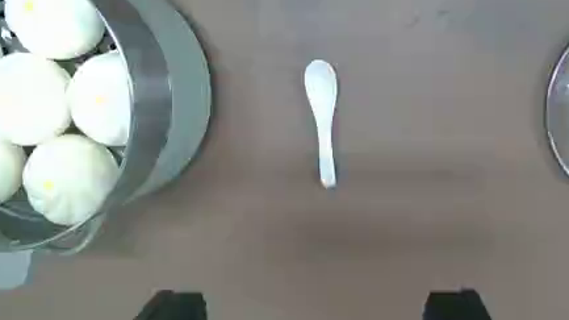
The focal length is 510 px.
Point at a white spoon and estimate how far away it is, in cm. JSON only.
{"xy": [319, 77], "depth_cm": 57.9}
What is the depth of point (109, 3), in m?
0.400
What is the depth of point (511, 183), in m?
0.598
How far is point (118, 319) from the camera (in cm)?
63.7
